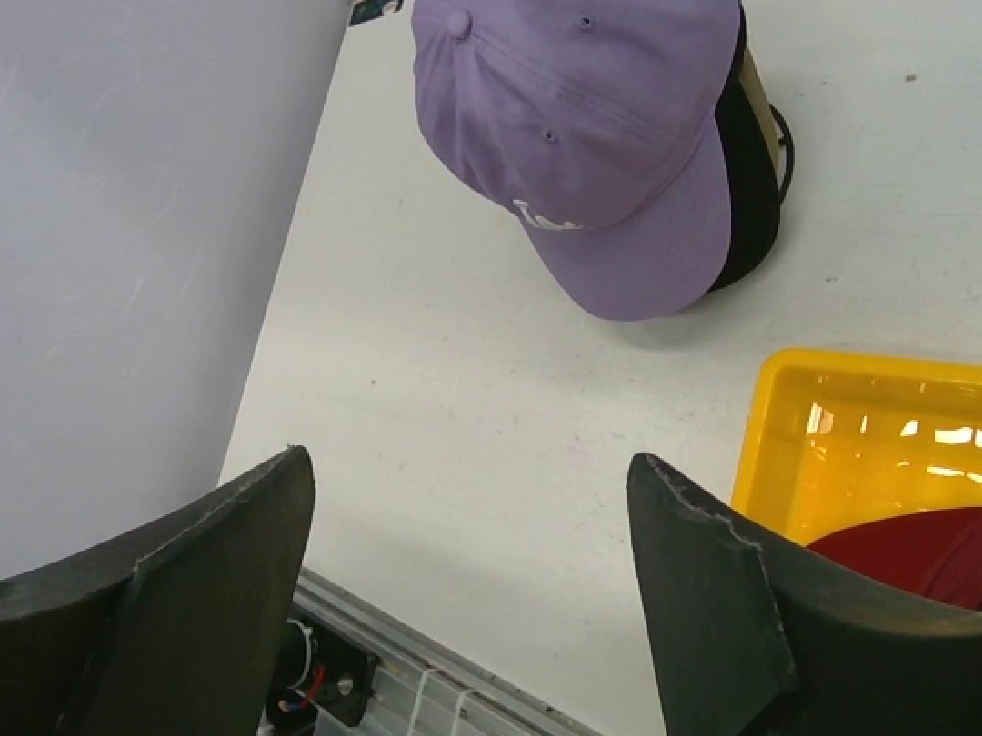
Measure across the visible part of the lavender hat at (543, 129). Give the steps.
True span ≈ 17.0 cm
Edge pixels: (422, 129), (717, 129)
Span in the image = 717 - 422 = 295 px
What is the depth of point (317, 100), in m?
0.980
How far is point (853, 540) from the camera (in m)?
0.418
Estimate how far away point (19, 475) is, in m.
0.788
